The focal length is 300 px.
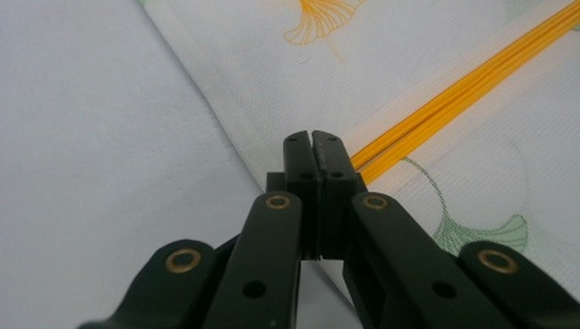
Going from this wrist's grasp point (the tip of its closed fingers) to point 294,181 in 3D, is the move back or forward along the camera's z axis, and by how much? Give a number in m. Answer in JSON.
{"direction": "back", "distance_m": 0.030}

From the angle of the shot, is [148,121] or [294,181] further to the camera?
[148,121]

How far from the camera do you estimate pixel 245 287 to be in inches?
2.01

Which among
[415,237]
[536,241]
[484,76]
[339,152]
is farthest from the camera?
[484,76]

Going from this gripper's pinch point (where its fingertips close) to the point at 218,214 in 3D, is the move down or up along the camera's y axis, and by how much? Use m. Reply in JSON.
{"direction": "down", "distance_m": 0.024}

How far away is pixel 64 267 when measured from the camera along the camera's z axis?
110 mm

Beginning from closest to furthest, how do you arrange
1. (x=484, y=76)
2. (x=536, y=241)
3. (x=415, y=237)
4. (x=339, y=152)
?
1. (x=415, y=237)
2. (x=339, y=152)
3. (x=536, y=241)
4. (x=484, y=76)

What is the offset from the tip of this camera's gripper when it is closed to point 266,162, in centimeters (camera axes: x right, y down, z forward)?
(-1.4, 0.4, 1.3)

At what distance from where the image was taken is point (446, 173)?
0.385ft

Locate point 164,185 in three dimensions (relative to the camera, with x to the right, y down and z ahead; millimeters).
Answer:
(-51, 8, 120)

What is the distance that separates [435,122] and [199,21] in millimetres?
119

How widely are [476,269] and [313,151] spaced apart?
2.01 inches

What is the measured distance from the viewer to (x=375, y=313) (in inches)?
2.50

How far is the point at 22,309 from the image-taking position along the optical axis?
106 mm

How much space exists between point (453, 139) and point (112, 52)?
0.520ft

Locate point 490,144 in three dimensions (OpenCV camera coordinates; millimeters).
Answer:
(82, -8, 121)

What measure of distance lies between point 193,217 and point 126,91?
6.7 centimetres

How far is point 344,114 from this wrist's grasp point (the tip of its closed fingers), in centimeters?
3.1

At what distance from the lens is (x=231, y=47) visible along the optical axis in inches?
5.44

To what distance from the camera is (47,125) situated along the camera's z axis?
0.423 feet

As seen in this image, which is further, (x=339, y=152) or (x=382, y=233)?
(x=339, y=152)

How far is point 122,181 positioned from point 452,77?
0.484 feet

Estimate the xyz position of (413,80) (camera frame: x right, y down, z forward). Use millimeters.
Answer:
(55, -37, 131)

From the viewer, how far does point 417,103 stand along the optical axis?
0.417ft

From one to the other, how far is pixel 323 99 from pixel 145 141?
0.256ft

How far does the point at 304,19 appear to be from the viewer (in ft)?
0.47
